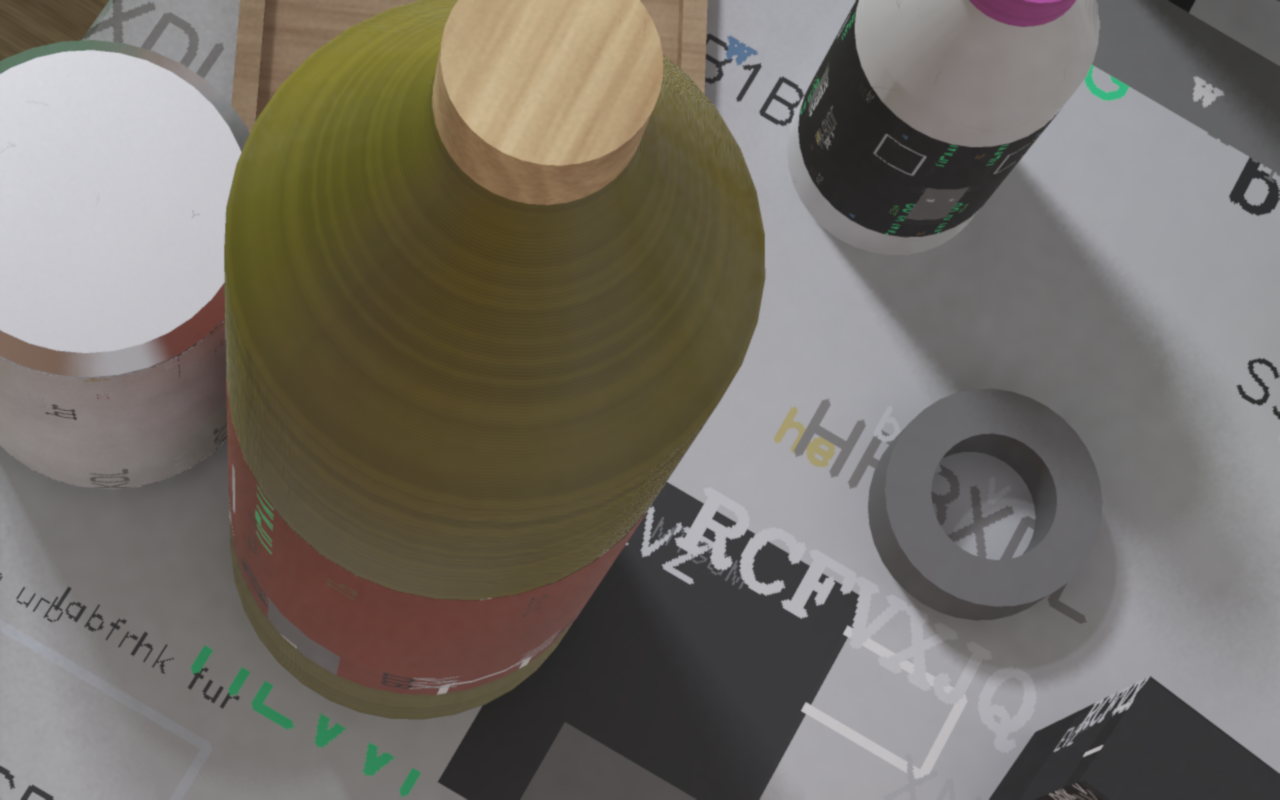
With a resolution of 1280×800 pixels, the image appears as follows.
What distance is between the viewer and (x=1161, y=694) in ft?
1.892

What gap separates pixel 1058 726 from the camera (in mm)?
638

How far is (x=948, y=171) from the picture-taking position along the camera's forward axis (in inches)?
24.79

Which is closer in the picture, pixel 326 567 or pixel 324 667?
pixel 326 567

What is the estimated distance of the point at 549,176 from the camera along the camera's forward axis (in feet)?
1.170

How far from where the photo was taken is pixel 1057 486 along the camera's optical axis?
2.168 ft

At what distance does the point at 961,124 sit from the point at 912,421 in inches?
3.51

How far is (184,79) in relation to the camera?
1.838 feet

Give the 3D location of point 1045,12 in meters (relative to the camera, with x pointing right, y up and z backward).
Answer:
(0.087, 0.083, -0.571)

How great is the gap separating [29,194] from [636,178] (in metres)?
0.209

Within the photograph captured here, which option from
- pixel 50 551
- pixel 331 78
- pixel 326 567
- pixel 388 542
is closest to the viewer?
pixel 331 78

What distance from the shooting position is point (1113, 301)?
2.285 feet

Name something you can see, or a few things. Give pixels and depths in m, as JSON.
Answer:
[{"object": "bottle", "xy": [470, 336], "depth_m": 0.392}]

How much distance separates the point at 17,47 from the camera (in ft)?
4.483

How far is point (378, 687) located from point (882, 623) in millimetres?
136

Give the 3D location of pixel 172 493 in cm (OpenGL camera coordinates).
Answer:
(-11.4, -2.3, -64.8)

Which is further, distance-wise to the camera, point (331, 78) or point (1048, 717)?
point (1048, 717)

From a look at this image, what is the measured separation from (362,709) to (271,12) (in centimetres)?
18.1
